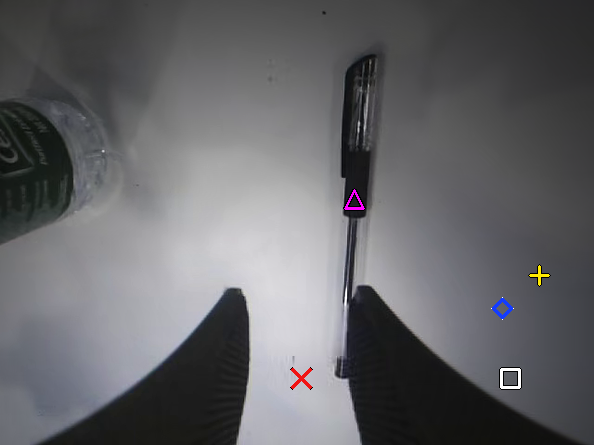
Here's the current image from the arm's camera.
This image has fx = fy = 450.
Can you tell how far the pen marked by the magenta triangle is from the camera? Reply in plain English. The pen marked by the magenta triangle is at a depth of 0.199 m.
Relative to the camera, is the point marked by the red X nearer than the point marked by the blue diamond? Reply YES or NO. NO
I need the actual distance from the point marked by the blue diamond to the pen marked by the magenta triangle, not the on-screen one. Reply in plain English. The vector from the point marked by the blue diamond to the pen marked by the magenta triangle has a length of 0.082 m.
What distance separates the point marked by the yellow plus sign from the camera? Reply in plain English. Measured from the camera, the point marked by the yellow plus sign is 0.196 m away.
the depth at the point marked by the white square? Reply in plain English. The range from the camera to the point marked by the white square is 0.212 m.
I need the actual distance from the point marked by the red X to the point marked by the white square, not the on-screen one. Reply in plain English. In the real scene, the point marked by the red X and the point marked by the white square are separated by 0.102 m, point to point.
